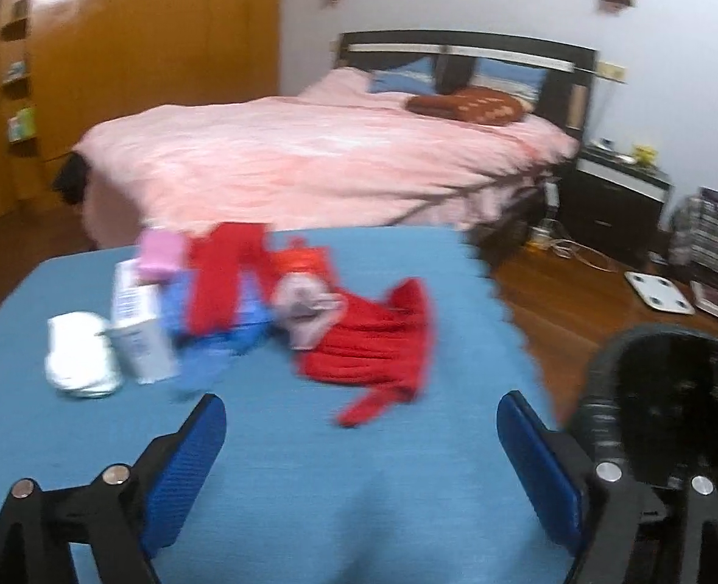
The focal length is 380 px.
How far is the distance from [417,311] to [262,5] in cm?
364.2

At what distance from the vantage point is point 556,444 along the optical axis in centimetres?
7.5

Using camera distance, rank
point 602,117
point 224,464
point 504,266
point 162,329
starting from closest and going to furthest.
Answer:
point 224,464 → point 162,329 → point 504,266 → point 602,117

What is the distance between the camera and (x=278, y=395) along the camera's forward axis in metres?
0.25

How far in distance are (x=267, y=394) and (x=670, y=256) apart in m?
2.00

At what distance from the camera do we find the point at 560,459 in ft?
0.23

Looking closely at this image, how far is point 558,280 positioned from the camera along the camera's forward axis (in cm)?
135.2

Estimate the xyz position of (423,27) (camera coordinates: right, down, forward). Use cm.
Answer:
(43.8, -180.1, 206.0)

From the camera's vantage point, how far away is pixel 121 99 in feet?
7.13

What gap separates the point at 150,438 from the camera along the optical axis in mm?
205

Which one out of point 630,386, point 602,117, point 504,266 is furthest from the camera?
point 602,117

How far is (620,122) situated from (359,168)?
174.7 cm

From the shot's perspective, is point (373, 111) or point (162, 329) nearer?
point (162, 329)

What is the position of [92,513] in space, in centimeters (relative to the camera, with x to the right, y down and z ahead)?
(-5.2, 4.3, 4.9)

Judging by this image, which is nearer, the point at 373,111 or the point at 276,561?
the point at 276,561

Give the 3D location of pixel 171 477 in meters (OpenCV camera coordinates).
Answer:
(-0.043, 0.042, 0.070)

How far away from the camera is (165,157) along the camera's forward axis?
614 mm

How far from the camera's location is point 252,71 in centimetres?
292.1

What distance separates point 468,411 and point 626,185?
67.32 inches

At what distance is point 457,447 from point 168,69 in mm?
3270

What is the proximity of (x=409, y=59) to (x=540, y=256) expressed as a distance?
1631 mm

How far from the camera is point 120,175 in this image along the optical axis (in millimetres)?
662

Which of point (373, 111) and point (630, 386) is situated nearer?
point (630, 386)
